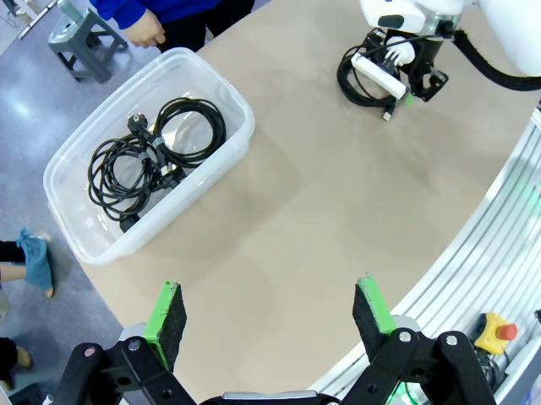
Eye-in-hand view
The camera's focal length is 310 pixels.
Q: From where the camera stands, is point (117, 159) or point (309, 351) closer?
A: point (309, 351)
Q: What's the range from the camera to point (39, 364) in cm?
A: about 136.4 cm
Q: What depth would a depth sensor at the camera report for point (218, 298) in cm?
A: about 47.4 cm
